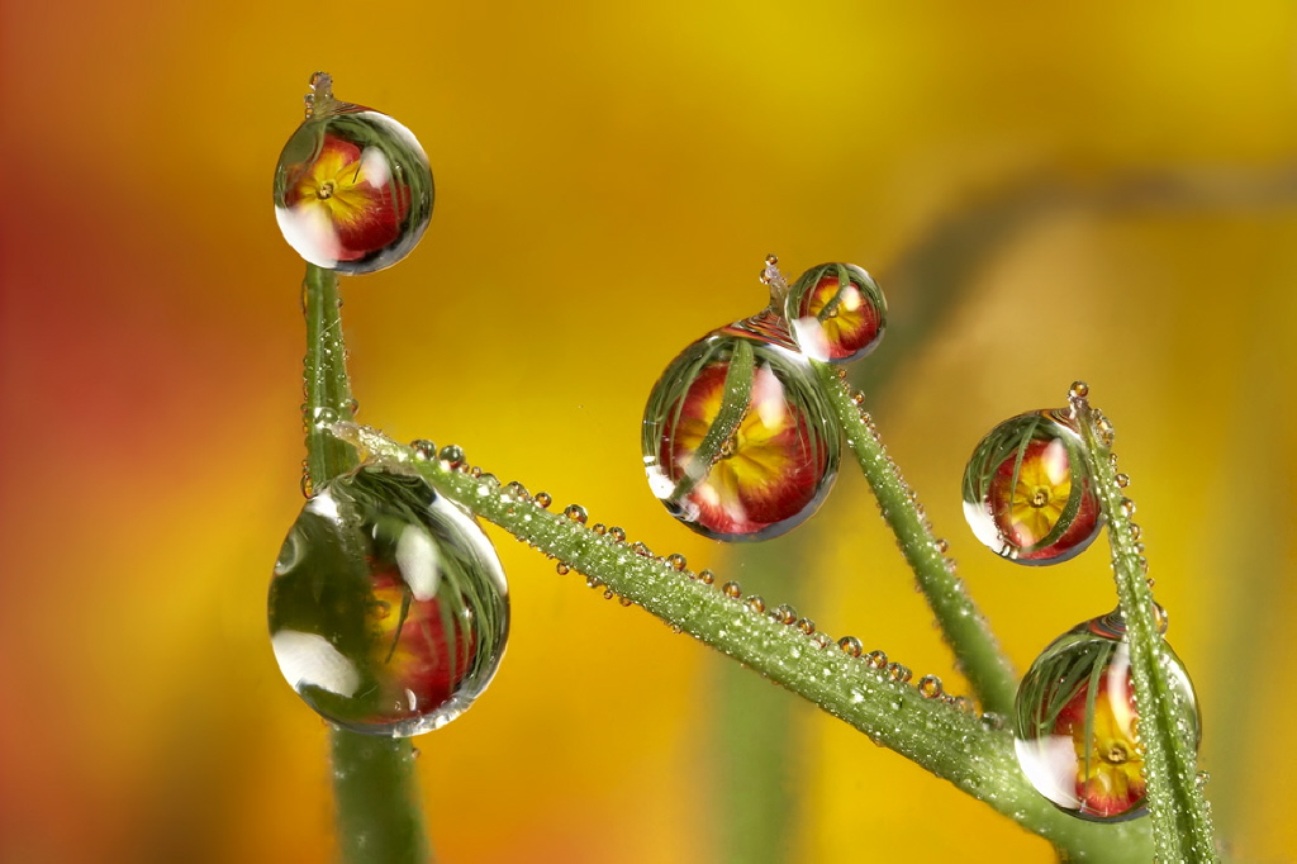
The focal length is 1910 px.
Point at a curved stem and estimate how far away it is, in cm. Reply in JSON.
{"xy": [775, 656], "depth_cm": 2.8}
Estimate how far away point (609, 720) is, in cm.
4.2
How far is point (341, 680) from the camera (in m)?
0.03
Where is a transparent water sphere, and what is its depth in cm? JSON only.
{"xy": [386, 606], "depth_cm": 2.9}
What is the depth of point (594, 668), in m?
0.04
